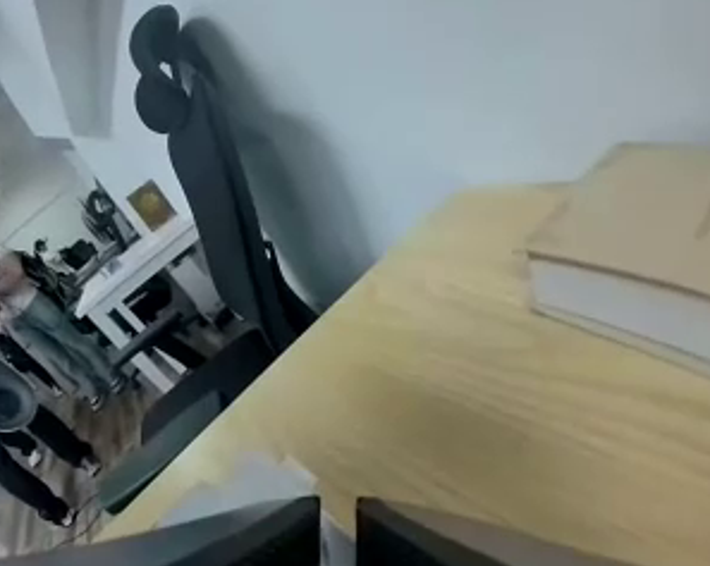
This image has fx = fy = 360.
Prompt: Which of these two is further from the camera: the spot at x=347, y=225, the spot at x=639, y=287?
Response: the spot at x=347, y=225

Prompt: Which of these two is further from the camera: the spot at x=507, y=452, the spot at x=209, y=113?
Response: the spot at x=209, y=113

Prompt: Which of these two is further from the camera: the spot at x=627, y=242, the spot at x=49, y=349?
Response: the spot at x=49, y=349

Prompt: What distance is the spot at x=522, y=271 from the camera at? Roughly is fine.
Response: roughly 254 mm

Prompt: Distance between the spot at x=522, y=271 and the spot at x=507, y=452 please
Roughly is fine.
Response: roughly 143 mm

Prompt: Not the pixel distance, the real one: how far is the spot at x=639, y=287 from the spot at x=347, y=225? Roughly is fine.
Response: roughly 563 mm

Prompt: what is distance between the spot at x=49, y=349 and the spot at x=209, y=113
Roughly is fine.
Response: roughly 2628 mm

